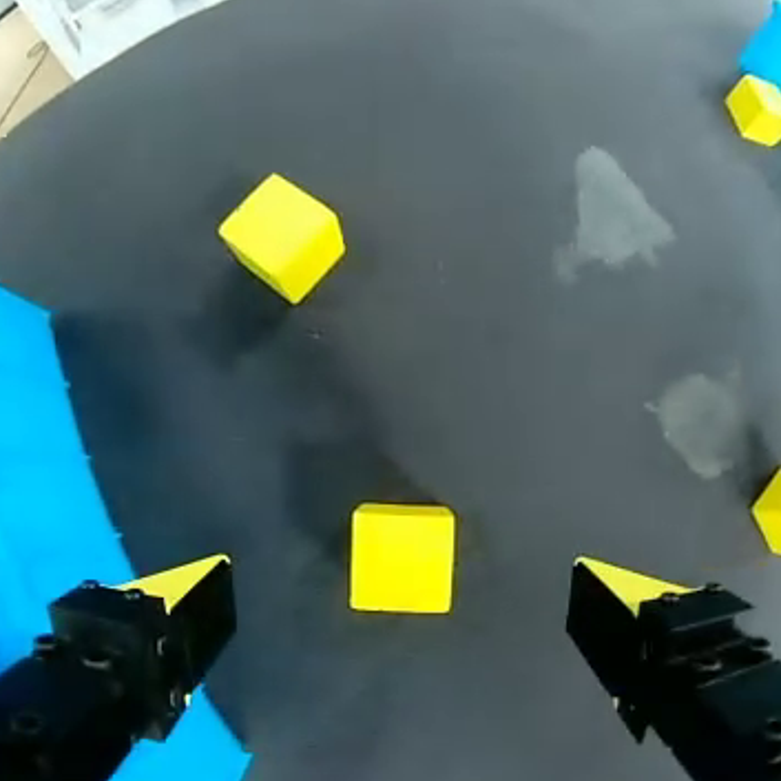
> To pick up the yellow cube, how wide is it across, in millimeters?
30
